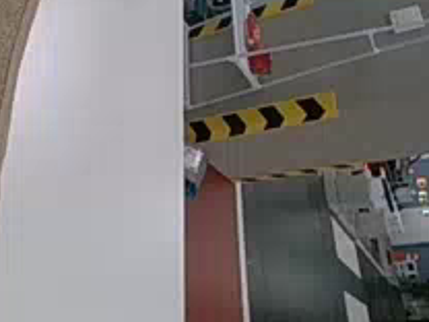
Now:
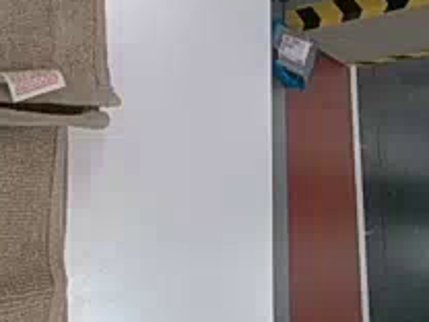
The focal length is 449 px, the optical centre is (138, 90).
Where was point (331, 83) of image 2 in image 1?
[220, 198]
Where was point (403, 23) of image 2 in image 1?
[278, 142]
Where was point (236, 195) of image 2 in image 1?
[156, 187]
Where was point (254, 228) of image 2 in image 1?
[171, 223]
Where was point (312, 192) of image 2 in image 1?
[202, 306]
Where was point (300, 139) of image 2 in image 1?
[191, 248]
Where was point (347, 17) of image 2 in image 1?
[233, 132]
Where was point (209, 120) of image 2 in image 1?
[136, 115]
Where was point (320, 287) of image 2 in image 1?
out of view
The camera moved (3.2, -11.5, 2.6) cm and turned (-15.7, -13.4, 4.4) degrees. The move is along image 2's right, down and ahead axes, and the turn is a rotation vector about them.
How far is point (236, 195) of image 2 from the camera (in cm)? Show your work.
Same point in image 1: (156, 187)
Lens distortion: small
Without the rotation = (156, 187) rotated by (15.7, 13.4, -4.4) degrees = (266, 58)
Disparity in y = 58 - 195 = -137 px
Pixels from centre = 58 - 90 = -32 px
Depth = (focal length * move down - pixels from centre * move ahead) / disparity = (449 * (-11.5) - (-32) * 2.6) / (-137) = (-5163.5 - (-83.2)) / (-137) = -5080.3 / (-137) = 37.1 cm
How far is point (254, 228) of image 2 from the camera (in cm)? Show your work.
Same point in image 1: (171, 223)
Lens distortion: small
Without the rotation = (171, 223) rotated by (15.7, 13.4, -4.4) degrees = (283, 92)
Disparity in y = 92 - 228 = -136 px
Pixels from centre = 92 - 90 = 2 px
Depth = (focal length * move down - pixels from centre * move ahead) / disparity = (449 * (-11.5) - 2 * 2.6) / (-136) = (-5163.5 - 5.2) / (-136) = -5168.7 / (-136) = 38.0 cm
